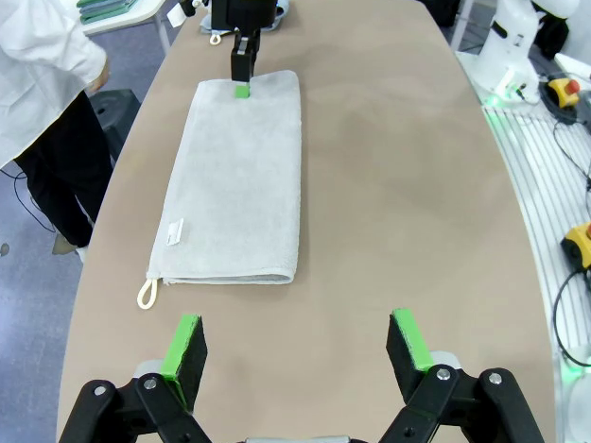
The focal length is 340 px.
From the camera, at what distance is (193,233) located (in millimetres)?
408

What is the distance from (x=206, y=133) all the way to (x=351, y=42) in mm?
361

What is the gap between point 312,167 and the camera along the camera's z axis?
1.498 feet

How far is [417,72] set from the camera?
57.4 centimetres

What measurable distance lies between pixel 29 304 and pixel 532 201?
190.6 cm

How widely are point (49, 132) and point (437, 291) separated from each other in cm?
87.9

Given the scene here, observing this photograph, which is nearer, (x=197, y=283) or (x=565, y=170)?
(x=197, y=283)

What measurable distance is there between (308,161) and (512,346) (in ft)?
1.17

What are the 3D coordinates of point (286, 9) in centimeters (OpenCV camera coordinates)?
(-2.0, -45.3, 63.8)

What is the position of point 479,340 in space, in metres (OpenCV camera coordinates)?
(0.211, 0.135, 0.337)

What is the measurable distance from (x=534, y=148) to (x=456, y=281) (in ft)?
1.80

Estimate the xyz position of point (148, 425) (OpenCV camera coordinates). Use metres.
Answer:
(-0.044, 0.061, 0.083)

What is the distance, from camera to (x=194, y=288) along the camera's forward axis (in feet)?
1.22

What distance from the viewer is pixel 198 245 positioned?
1.314 ft

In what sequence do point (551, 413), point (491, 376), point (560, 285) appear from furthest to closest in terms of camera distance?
point (560, 285), point (551, 413), point (491, 376)

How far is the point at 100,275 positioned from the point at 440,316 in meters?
0.41

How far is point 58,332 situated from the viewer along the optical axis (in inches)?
46.46

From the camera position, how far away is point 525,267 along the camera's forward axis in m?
0.38

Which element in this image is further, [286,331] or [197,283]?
[197,283]

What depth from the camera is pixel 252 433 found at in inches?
11.66

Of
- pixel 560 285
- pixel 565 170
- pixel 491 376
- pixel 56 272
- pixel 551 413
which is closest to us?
pixel 491 376

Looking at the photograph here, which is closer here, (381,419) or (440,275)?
(381,419)

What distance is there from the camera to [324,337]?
1.134ft
